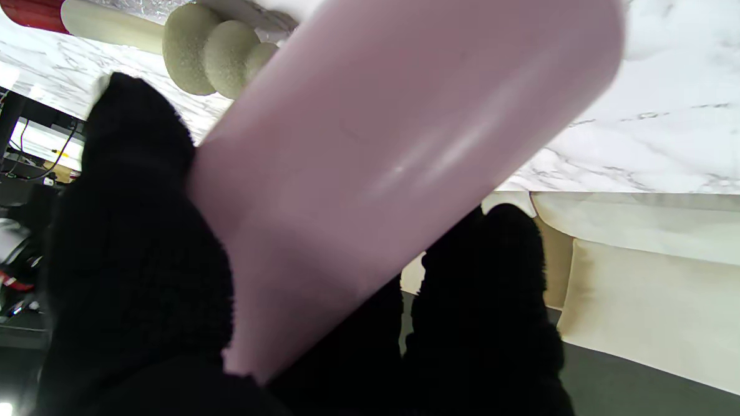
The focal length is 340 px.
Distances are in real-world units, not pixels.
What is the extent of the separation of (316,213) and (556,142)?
0.935ft

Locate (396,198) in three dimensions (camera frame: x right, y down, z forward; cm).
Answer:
(0.6, -0.2, 8.7)

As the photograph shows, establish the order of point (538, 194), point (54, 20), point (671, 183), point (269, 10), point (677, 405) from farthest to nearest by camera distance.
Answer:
point (538, 194)
point (677, 405)
point (671, 183)
point (54, 20)
point (269, 10)

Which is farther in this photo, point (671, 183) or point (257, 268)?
point (671, 183)

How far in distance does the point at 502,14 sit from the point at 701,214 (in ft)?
1.64

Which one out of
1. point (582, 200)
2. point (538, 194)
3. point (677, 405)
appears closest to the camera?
point (677, 405)

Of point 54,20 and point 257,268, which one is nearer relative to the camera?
point 257,268

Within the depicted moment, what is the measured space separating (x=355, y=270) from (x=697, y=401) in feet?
1.71

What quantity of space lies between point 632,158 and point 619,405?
12.96 inches

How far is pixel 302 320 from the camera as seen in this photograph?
0.299ft

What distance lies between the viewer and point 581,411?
1.448 ft

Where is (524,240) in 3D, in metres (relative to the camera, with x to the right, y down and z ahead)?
(0.047, 0.010, 0.107)

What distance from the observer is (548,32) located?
0.08 meters

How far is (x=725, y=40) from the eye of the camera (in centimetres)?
17.2

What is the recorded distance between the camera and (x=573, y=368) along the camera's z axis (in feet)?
1.52

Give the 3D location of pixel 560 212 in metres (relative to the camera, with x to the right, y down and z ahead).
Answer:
(0.282, 0.008, 0.521)

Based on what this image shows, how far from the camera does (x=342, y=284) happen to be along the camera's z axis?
93mm

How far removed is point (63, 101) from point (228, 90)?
0.62 m

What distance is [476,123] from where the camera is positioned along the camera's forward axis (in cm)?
8.4

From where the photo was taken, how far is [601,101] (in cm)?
23.8

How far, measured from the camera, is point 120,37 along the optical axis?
262 millimetres

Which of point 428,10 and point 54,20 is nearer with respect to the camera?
point 428,10

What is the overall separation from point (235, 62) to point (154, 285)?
0.21 m
